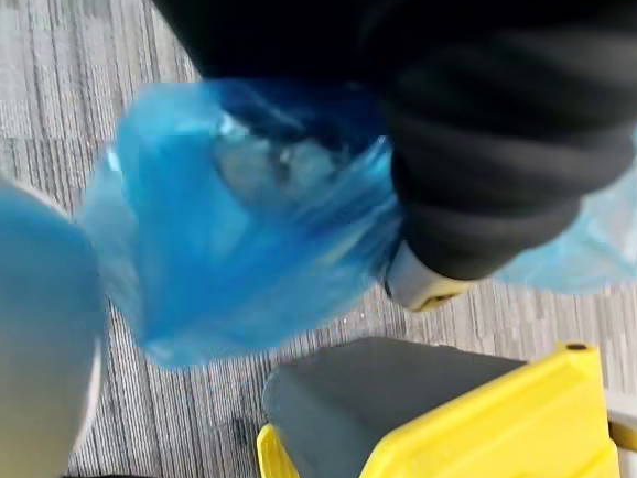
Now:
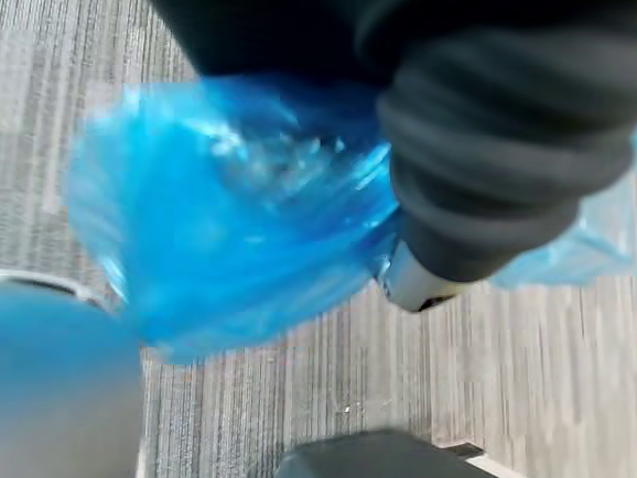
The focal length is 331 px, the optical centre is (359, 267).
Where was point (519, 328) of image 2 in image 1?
hidden
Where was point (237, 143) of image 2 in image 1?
moved
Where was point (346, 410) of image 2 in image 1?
[326, 327]
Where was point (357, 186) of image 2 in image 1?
moved
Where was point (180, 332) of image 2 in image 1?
moved
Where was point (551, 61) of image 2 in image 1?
on the gripper
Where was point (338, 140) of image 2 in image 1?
moved
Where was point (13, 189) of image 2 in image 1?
out of view
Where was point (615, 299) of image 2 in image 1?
hidden
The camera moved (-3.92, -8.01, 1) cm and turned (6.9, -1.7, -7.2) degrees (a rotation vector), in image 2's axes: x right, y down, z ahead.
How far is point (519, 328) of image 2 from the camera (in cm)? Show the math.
In image 1: hidden, so can't triangulate
Estimated depth: about 81.6 cm
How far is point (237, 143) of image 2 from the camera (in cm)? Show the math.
In image 1: it moved, so can't triangulate
Estimated depth: about 12.2 cm
